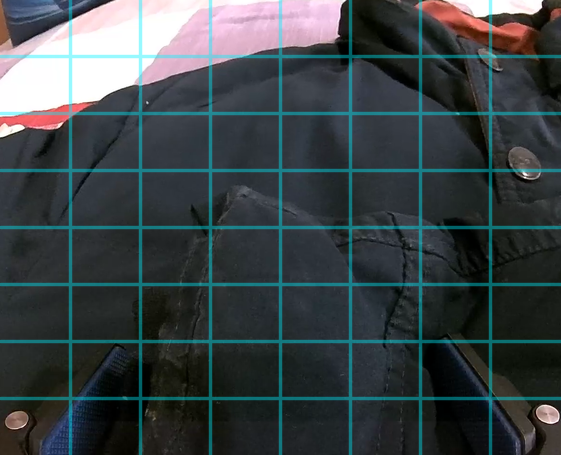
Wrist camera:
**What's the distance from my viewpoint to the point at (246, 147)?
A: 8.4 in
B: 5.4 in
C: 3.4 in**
B

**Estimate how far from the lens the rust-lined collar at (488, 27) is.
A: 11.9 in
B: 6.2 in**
B

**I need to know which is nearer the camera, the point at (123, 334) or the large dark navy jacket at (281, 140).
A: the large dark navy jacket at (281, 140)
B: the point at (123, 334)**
B

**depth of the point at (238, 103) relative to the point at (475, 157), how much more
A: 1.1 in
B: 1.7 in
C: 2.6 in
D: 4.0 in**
A

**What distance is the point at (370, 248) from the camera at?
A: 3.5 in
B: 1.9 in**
A

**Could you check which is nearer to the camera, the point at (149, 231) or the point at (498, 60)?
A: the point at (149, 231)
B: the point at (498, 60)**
A

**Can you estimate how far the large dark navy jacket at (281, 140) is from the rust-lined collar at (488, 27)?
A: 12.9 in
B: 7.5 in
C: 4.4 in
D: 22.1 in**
B

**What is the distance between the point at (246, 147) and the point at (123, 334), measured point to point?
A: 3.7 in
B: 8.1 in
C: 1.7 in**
A

